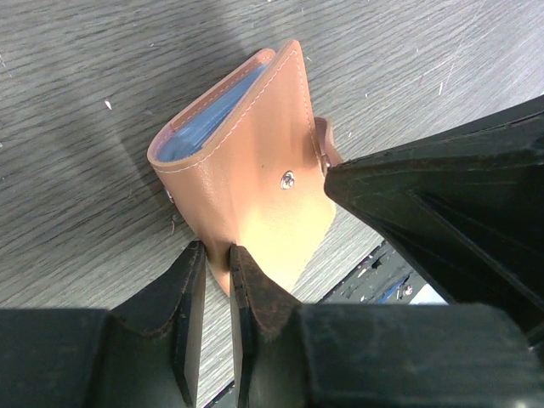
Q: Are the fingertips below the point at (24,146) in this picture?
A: yes
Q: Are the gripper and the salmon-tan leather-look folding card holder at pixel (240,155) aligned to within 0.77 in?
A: no
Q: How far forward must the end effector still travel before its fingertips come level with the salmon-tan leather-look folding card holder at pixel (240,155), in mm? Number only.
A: 13
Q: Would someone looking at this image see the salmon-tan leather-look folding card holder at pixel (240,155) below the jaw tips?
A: no
